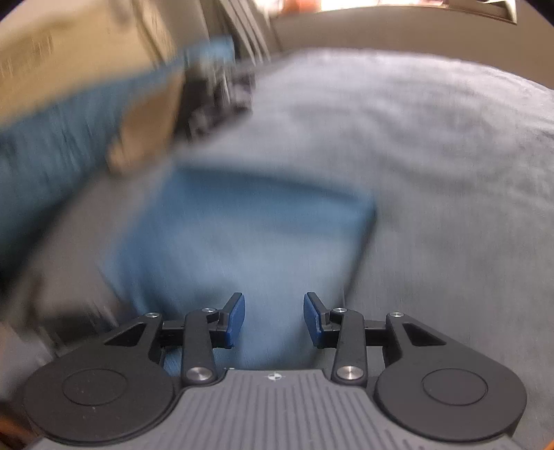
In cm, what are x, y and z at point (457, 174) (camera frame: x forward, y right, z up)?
(21.8, 19.5, 6.6)

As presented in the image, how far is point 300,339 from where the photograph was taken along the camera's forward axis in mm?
157

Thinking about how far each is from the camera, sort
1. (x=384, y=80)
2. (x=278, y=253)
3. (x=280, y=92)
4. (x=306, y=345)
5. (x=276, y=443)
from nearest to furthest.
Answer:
(x=276, y=443) → (x=306, y=345) → (x=278, y=253) → (x=384, y=80) → (x=280, y=92)

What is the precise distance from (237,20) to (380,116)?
131.2cm

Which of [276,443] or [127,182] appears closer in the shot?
[276,443]

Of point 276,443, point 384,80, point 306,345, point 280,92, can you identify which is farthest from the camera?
point 280,92

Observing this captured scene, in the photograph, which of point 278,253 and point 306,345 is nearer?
point 306,345

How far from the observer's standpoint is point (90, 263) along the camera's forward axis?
12.85 inches

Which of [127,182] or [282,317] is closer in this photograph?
[282,317]

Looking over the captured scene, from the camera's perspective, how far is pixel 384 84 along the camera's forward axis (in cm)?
39.0

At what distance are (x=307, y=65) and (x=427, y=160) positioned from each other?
19.94 inches

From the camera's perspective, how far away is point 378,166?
0.852 ft

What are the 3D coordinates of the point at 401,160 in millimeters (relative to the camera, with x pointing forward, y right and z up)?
(256, 143, 86)

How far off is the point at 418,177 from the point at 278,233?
16.0 centimetres

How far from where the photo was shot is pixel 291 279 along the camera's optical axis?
181 millimetres

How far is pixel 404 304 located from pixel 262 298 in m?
0.103

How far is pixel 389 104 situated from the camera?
13.31 inches

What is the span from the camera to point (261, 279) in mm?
185

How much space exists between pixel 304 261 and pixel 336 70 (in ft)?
1.719

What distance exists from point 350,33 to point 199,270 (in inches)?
58.25

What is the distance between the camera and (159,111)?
51.4 cm

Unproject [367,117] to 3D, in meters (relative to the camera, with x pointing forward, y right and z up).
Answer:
(0.329, 0.136, 0.174)

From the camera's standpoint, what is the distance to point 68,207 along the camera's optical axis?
52.9 centimetres
